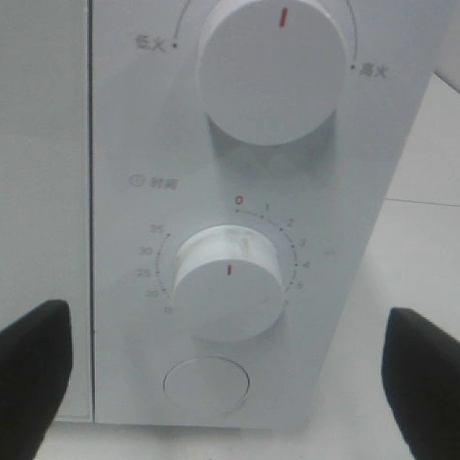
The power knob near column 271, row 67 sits 7 cm from the gripper's fingertips.
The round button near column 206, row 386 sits 8 cm from the gripper's fingertips.
